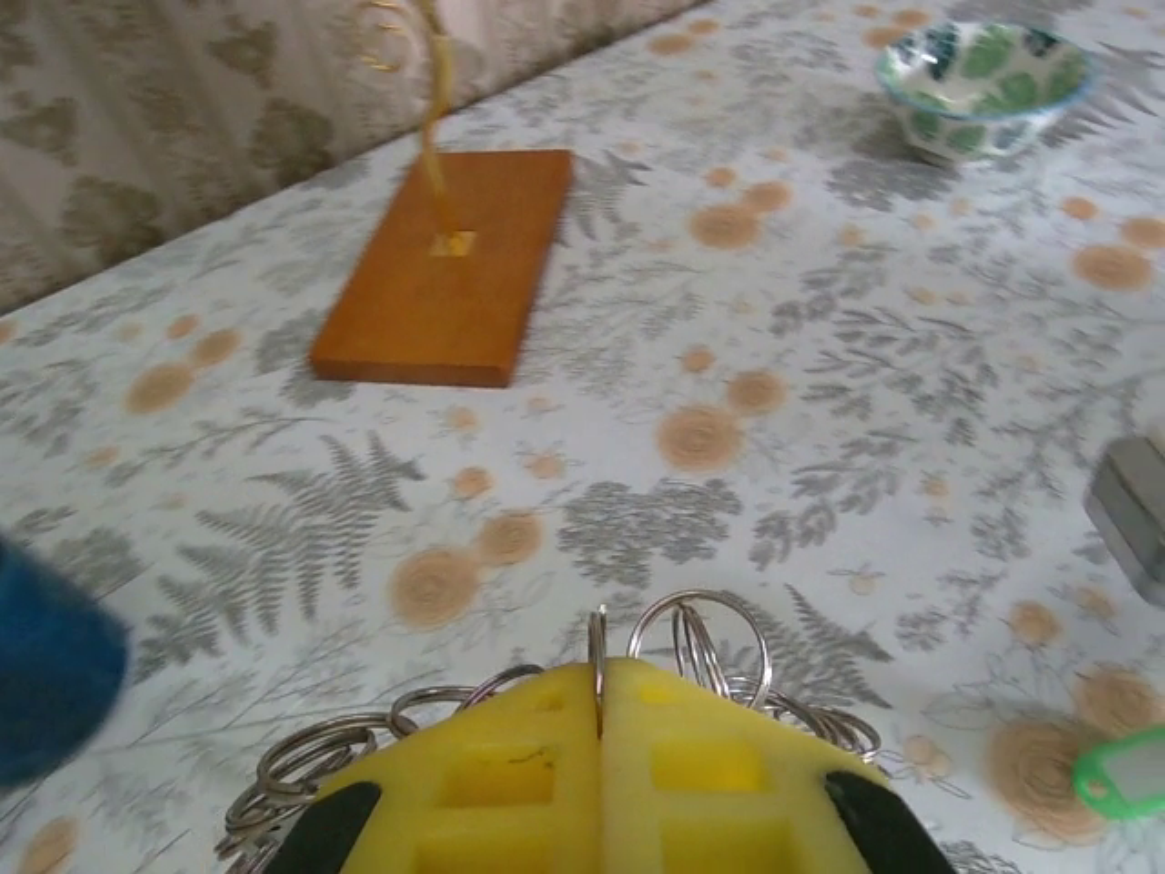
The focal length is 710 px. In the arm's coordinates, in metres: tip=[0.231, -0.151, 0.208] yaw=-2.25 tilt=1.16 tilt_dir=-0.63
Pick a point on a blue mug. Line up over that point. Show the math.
Blue mug: pixel (62, 647)
Where the gripper would land: below the image
Error right in the image ≈ -0.229 m
Error up in the image ≈ 0.082 m
Image right, in the arm's axes = (cos(yaw), sin(yaw)) = (cos(-2.25), sin(-2.25)) = (-0.628, -0.778)
Image up, in the arm's axes = (-sin(yaw), cos(yaw)) = (0.778, -0.628)
Move = error right × image right + error up × image up = -0.229 × (-0.628, -0.778) + 0.082 × (0.778, -0.628) = (0.208, 0.127) m
Target = tip + move = (0.231, -0.151) + (0.208, 0.127) = (0.439, -0.024) m
Distance to move = √(0.208² + 0.127²) = 0.244 m
Lined up to begin with (within 0.02 m)? 0.244 ≥ 0.02, so no
